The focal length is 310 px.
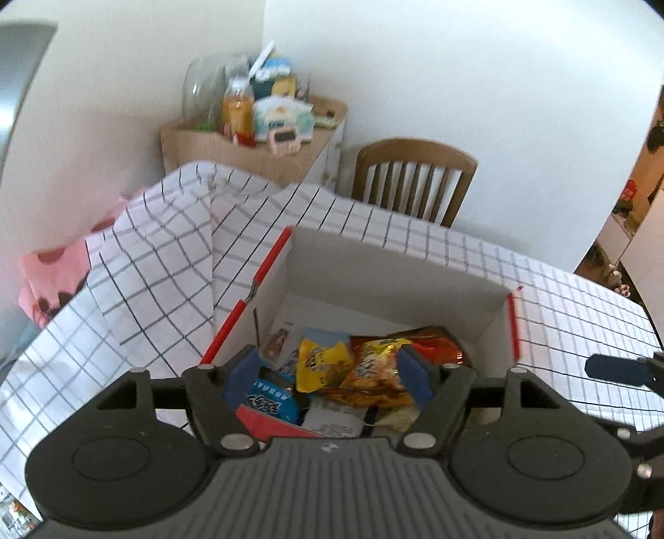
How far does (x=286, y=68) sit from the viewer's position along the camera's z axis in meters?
0.797

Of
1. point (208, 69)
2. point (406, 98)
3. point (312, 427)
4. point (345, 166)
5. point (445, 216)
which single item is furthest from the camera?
point (345, 166)

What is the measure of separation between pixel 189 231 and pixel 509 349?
1.469 feet

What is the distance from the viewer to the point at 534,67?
0.713m

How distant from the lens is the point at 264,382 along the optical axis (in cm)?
27.4

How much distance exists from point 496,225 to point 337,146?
758 millimetres

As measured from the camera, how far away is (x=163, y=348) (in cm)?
32.5

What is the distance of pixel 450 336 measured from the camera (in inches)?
13.09

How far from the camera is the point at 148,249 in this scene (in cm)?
39.0

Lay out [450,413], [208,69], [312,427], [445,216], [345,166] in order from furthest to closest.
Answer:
1. [345,166]
2. [445,216]
3. [208,69]
4. [312,427]
5. [450,413]

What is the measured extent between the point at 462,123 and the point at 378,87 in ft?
1.075

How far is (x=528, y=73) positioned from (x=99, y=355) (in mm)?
1334

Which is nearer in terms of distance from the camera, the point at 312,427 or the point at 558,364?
the point at 312,427

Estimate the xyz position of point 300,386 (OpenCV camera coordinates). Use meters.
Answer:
(-0.027, 0.104, 0.281)

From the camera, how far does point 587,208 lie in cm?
99.4

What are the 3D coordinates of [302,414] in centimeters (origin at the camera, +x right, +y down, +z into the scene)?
(-2.6, 13.7, 28.7)

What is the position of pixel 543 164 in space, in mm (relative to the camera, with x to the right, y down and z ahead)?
(841, -438, 950)

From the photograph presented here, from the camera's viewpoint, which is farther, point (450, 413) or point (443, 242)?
point (443, 242)

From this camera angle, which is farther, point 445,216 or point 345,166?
point 345,166

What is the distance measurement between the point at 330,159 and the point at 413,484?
943 millimetres

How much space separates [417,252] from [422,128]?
727 millimetres

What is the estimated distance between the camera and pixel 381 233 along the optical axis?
538 mm

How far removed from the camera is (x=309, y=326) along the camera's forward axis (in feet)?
1.244
